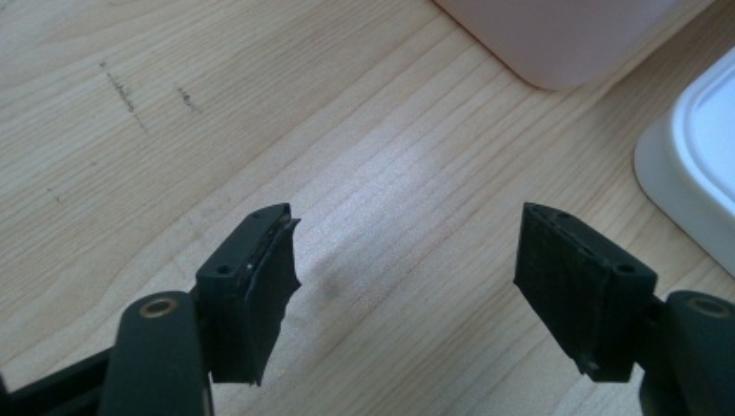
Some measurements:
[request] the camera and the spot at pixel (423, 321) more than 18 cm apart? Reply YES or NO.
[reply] NO
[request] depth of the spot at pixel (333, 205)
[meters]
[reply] Somewhere near 0.147 m.
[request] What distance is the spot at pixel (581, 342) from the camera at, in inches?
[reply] It's roughly 3.0 in from the lens.
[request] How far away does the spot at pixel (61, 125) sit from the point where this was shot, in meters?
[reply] 0.156 m.
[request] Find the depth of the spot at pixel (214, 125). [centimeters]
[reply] The depth is 15.6 cm.
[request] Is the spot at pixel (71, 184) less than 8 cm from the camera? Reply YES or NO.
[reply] NO
